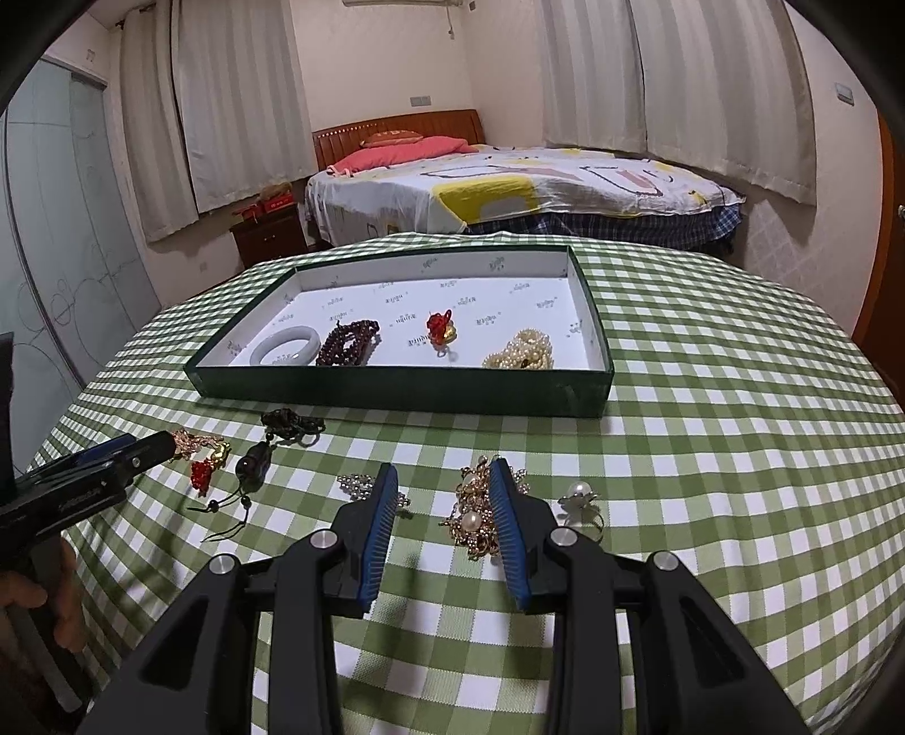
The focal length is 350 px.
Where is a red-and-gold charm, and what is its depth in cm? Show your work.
Location: (440, 328)
Edge pixels: (436, 312), (445, 347)
Span in the image = √((445 − 436)² + (347 − 312)²) = 36 px
Real span ≈ 2.9 cm
Distance = focal length × real span / span in the image = 350 × 2.9 / 36 = 28.2 cm
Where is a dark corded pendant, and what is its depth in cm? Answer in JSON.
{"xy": [258, 461], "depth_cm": 18.4}
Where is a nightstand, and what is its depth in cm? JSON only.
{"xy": [266, 232], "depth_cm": 182.7}
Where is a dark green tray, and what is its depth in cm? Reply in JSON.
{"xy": [396, 390], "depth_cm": 20.4}
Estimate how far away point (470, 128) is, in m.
2.26
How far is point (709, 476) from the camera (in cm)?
14.0
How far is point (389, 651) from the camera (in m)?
0.11
